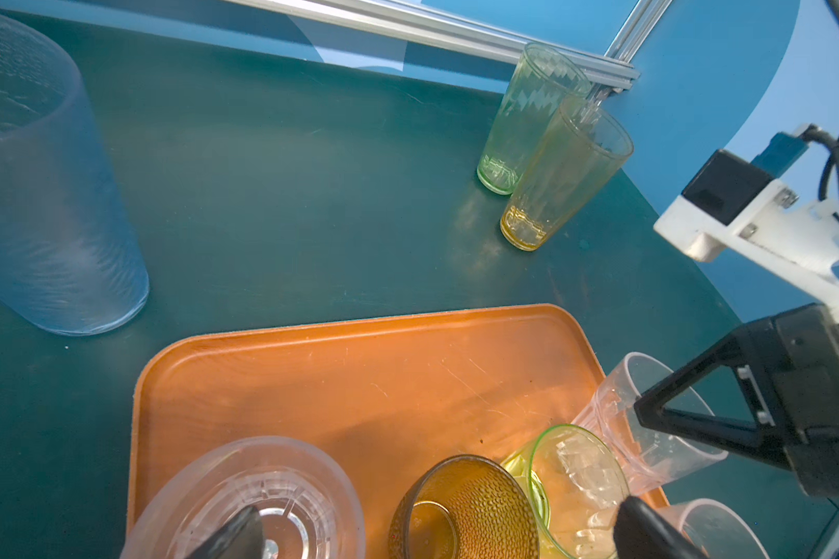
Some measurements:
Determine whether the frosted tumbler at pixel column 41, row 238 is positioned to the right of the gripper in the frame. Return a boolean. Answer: False
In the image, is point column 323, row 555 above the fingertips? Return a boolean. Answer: False.
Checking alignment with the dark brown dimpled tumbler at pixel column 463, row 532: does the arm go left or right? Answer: Right.
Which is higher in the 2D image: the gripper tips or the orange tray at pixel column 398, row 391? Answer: The orange tray at pixel column 398, row 391.
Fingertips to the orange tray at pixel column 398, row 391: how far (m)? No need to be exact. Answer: 0.18 m.
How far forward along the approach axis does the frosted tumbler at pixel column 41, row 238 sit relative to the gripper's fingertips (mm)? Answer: 95 mm.
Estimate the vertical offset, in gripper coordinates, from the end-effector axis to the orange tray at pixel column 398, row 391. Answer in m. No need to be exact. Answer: Down by 0.08 m.
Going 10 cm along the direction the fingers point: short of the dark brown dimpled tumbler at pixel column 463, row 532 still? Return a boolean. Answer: False
